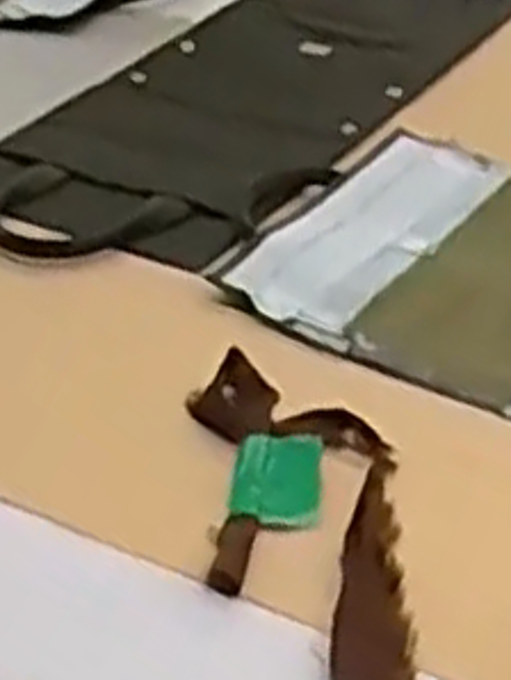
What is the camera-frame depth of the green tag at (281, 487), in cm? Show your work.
Opposite edges: (229, 484), (323, 484)
Real span across the view ≈ 4.7 cm
Span in pixels = 323 - 229 = 94 px
Focal length ≈ 1470 px
Distance = focal length · real span / span in pixels = 1470 · 4.7 / 94 = 73.5 cm
